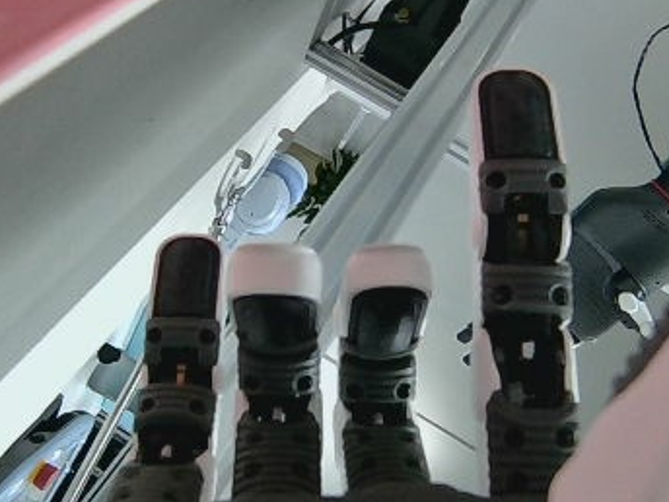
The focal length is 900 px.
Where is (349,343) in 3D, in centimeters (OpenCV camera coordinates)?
(0.3, 2.2, 21.1)

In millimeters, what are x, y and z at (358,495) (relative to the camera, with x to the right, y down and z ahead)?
(3, 28, 104)

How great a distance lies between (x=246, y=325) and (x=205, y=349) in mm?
11

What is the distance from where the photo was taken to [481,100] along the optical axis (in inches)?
7.48

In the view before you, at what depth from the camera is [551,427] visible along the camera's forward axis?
17.5 cm

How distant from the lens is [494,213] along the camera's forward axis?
187 millimetres

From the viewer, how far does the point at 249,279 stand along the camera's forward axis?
0.20m

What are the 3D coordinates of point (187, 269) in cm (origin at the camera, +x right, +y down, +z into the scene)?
(-3.4, 0.4, 20.5)

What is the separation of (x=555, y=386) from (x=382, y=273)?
4.7 centimetres

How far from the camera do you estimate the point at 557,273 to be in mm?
186

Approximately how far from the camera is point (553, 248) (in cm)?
18.6

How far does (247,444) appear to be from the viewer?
196 millimetres

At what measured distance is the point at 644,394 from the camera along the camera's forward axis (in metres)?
0.08

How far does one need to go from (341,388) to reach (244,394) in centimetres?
2.4

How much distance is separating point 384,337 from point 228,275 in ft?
0.12

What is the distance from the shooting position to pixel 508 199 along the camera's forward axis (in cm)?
18.5
